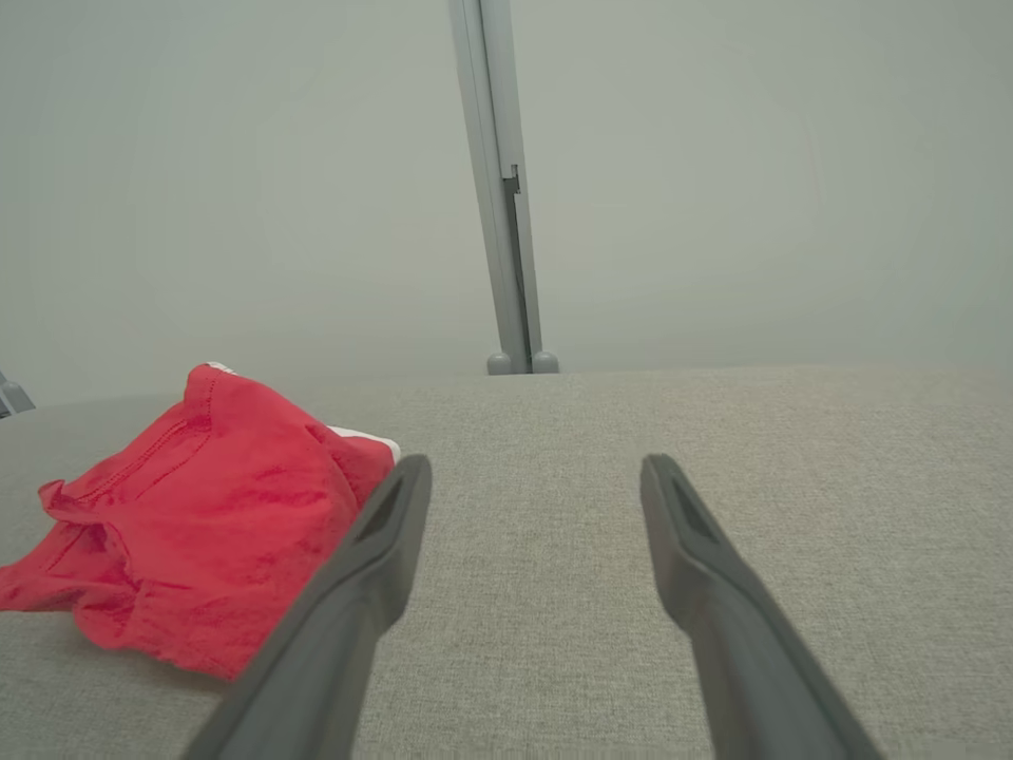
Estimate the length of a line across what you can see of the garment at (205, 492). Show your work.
True span ≈ 14.6 cm
Edge pixels: (97, 644), (276, 394)
Span in the image = √((276 - 97)² + (644 - 394)²) = 307 px
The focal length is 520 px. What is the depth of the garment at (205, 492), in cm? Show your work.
Depth = focal length × true span / span in the image = 520 × 14.6 / 307 = 24.7 cm
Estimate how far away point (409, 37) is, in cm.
60.6
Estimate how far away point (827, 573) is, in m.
0.25
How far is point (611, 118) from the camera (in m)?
0.62
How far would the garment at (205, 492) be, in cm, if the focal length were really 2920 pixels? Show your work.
Depth = focal length × true span / span in the image = 2920 × 14.6 / 307 = 138.9 cm
